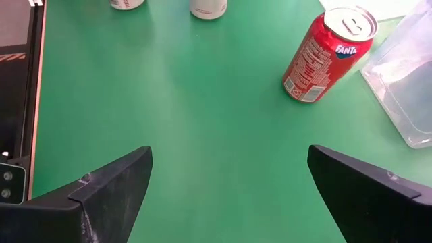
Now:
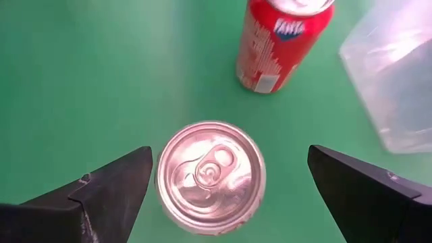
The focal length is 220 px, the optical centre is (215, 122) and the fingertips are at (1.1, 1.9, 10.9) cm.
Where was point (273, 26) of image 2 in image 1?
[334, 49]
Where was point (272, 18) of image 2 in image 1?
[334, 43]
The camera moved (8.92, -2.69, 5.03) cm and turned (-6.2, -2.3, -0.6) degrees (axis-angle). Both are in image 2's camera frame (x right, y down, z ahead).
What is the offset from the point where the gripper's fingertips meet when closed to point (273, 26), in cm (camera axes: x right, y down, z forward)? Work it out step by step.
Same point in image 1: (334, 49)
Lens distortion: small
Without the rotation = (334, 49) rotated by (6.2, 2.3, 0.6) degrees = (352, 21)
Shift in x = 352 - 273 = 79 px
Pixels from centre = 352 - 215 = 137 px
Depth = (focal length * move right - pixels from centre * move ahead) / shift = (220 * 8.92 - 137 * 5.03) / 79 = (1962.4 - 689.11) / 79 = 1273.29 / 79 = 16.1 cm
Right of the camera = (x - centre x) * depth / focal length = (273 - 215) * 16.1 / 220 = 4.2 cm
Down from the camera = (y - centre y) * depth / focal length = (26 - 122) * 16.1 / 220 = -7.0 cm
Offset = (right, down, depth) - fingertips = (4.2, -7.0, 16.1) - (1.1, 1.9, 10.9) = (3.1, -8.9, 5.2) cm
Between the fingers? no
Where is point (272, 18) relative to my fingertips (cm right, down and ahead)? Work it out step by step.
Same point in image 1: (334, 43)
Lens distortion: small
Without the rotation = (334, 43) rotated by (6.2, 2.3, 0.6) degrees = (353, 14)
Shift in x = 353 - 272 = 81 px
Pixels from centre = 353 - 215 = 138 px
Depth = (focal length * move right - pixels from centre * move ahead) / shift = (220 * 8.92 - 138 * 5.03) / 81 = (1962.4 - 694.14) / 81 = 1268.26 / 81 = 15.7 cm
Right of the camera = (x - centre x) * depth / focal length = (272 - 215) * 15.7 / 220 = 4.1 cm
Down from the camera = (y - centre y) * depth / focal length = (18 - 122) * 15.7 / 220 = -7.4 cm
Offset = (right, down, depth) - fingertips = (4.1, -7.4, 15.7) - (1.1, 1.9, 10.9) = (3.0, -9.3, 4.8) cm
Between the fingers? no
